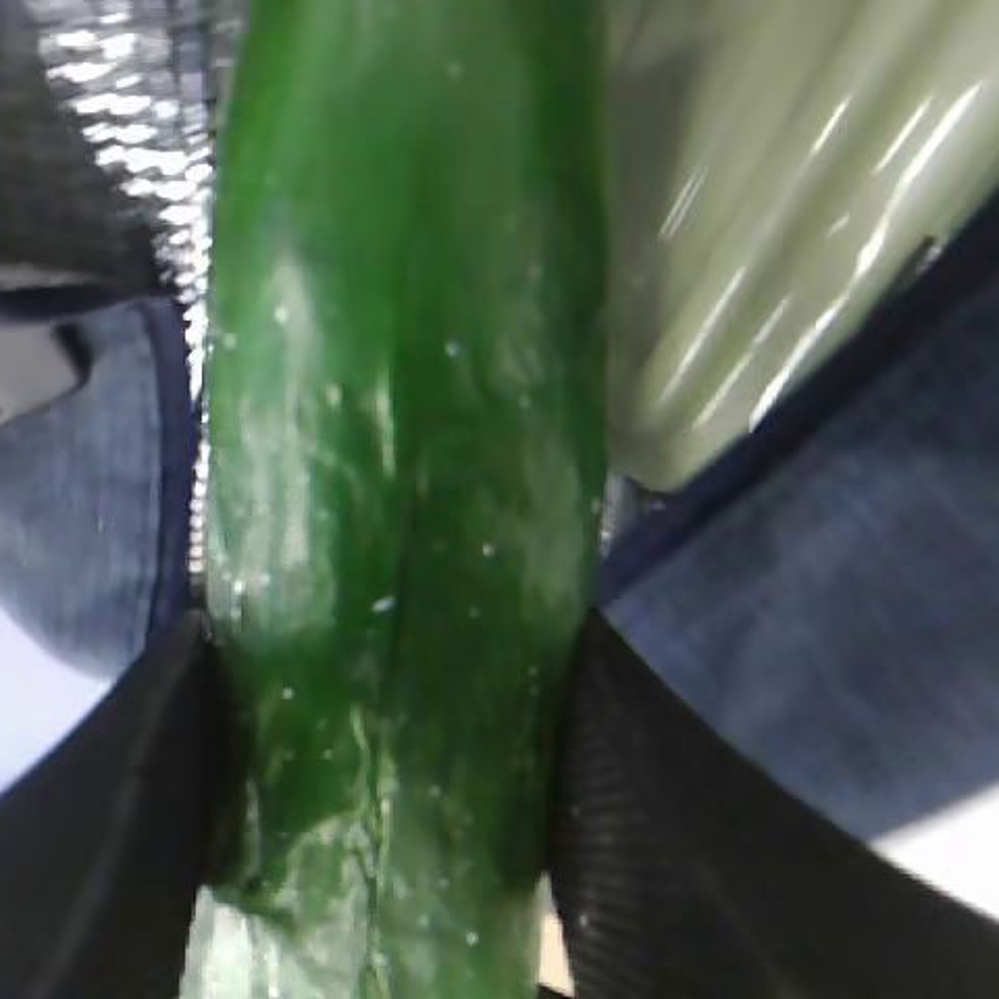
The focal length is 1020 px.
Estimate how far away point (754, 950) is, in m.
0.059
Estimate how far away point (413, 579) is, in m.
0.094
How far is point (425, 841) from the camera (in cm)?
10.0
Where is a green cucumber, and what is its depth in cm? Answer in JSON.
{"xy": [404, 417], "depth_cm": 9.0}
